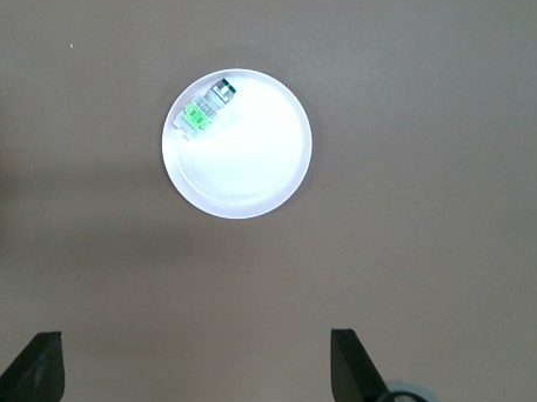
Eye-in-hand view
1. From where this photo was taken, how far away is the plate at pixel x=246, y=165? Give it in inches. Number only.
22.7
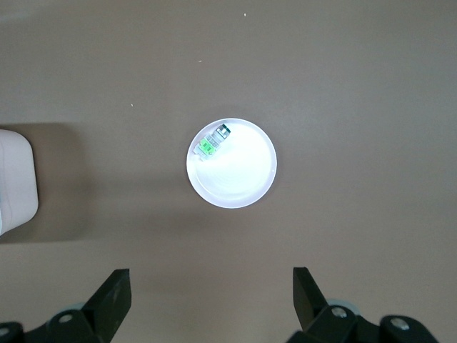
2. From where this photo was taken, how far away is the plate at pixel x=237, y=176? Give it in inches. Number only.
22.9
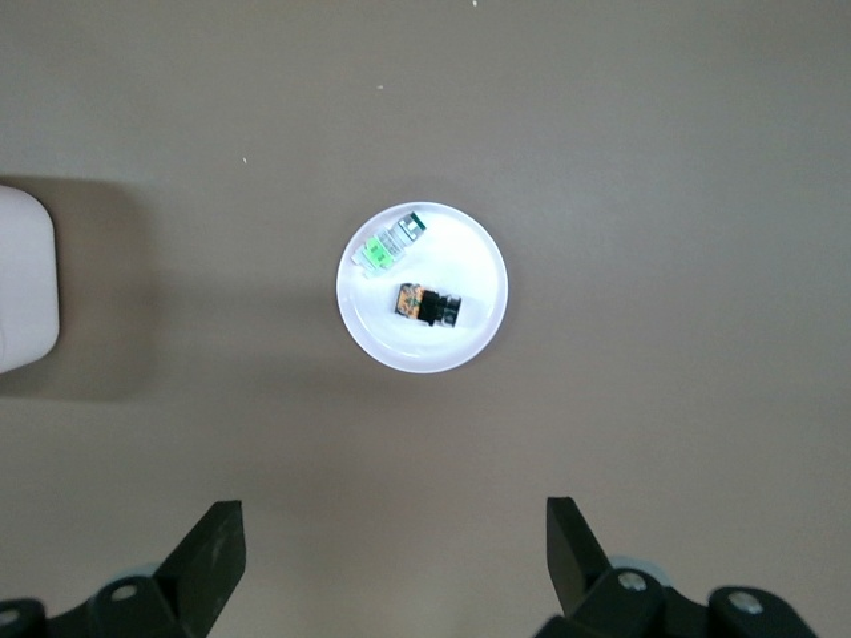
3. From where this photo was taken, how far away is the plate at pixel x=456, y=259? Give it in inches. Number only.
22.2
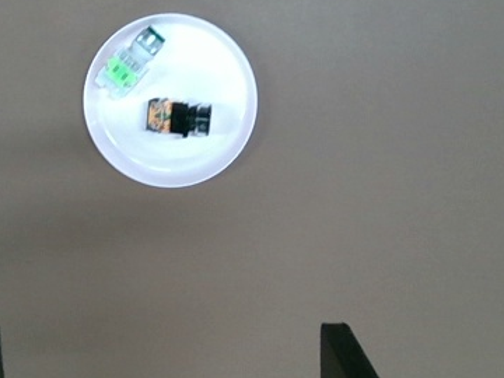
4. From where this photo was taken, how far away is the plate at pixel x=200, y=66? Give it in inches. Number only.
23.0
